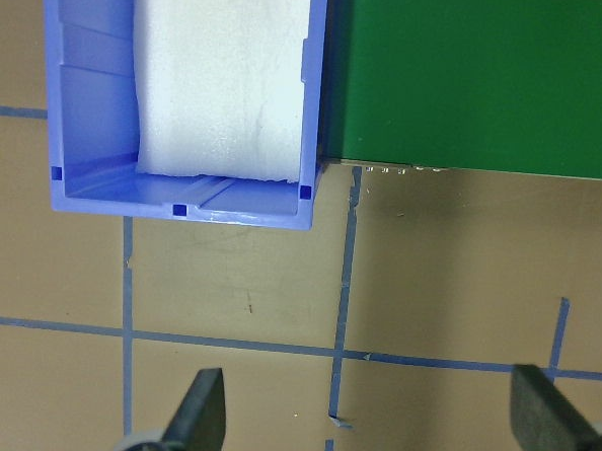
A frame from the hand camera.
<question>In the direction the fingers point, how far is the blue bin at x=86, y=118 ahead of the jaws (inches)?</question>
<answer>Moving straight along its axis, the tool tip reaches the level of the blue bin at x=86, y=118 after 9.1 inches.</answer>
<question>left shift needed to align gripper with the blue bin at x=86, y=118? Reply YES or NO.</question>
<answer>YES</answer>
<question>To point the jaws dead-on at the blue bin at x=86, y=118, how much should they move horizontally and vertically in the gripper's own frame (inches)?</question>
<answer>To center the blue bin at x=86, y=118 on the tool axis, the gripper moves 8.2 inches left and 4.2 inches up.</answer>
